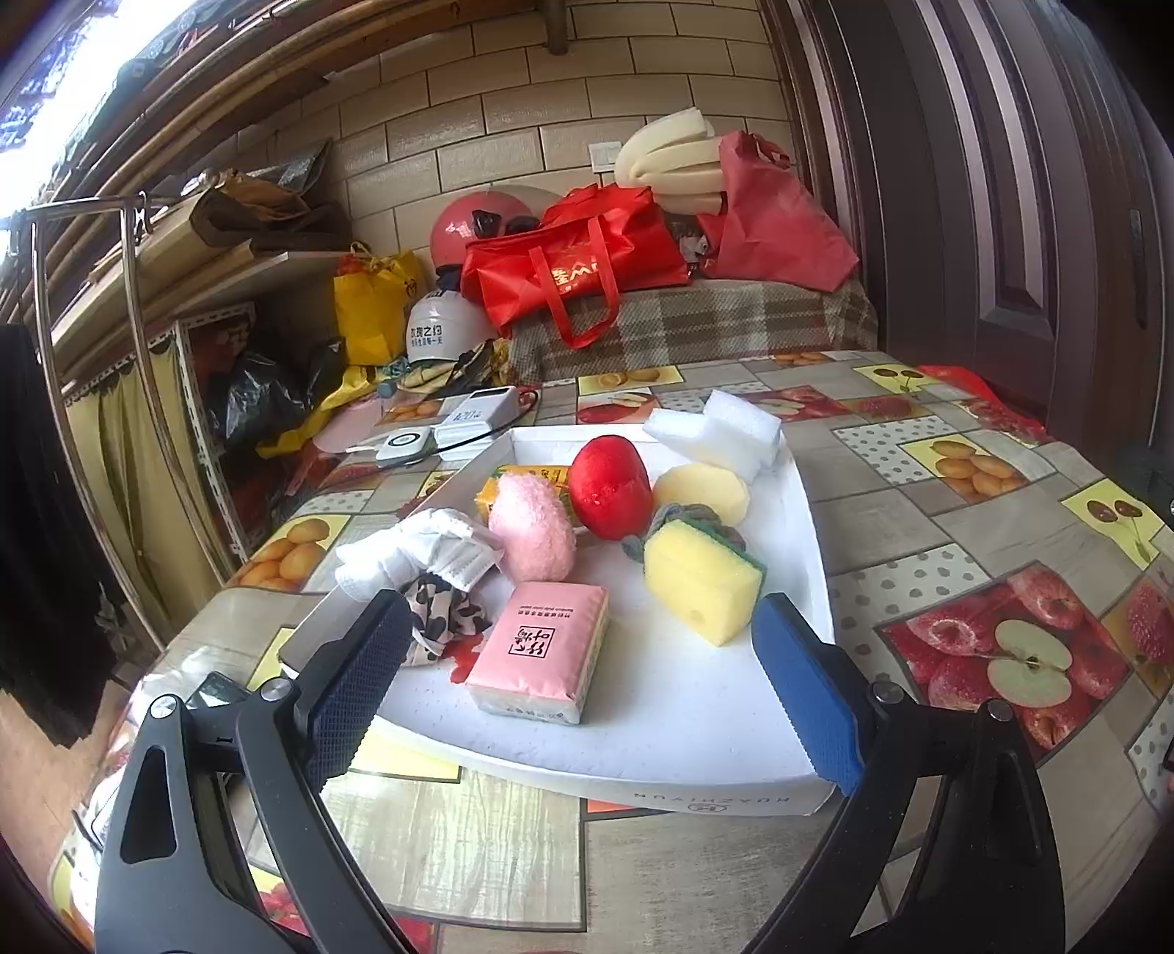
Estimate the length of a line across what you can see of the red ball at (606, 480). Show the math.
Real size ~ 6.5 cm
Opposite edges: (593, 439), (625, 538)
Apparent size = sqrt((625 - 593)**2 + (538 - 439)**2) = 104 px
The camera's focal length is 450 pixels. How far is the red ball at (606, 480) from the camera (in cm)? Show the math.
Depth = focal length * real size / apparent size = 450 * 6.5 / 104 = 28.1 cm
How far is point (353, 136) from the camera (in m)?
0.857
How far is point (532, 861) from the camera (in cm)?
12.3
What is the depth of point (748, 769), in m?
0.144
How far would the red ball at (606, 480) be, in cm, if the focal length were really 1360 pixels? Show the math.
Depth = focal length * real size / apparent size = 1360 * 6.5 / 104 = 85.0 cm
